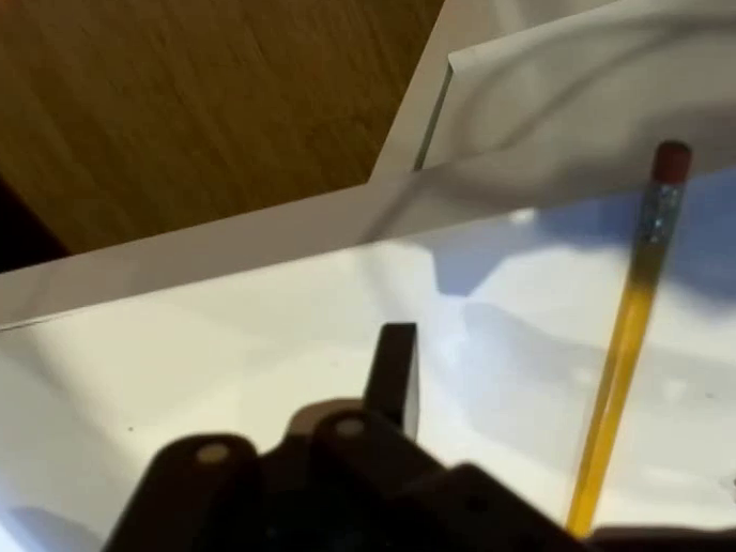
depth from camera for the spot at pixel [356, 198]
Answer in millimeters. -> 210
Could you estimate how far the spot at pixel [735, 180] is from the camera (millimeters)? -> 155
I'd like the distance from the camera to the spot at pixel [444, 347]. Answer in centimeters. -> 20.0
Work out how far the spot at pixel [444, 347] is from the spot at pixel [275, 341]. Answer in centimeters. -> 4.5
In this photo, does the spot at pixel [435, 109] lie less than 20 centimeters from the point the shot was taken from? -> No
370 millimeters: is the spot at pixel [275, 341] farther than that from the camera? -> No
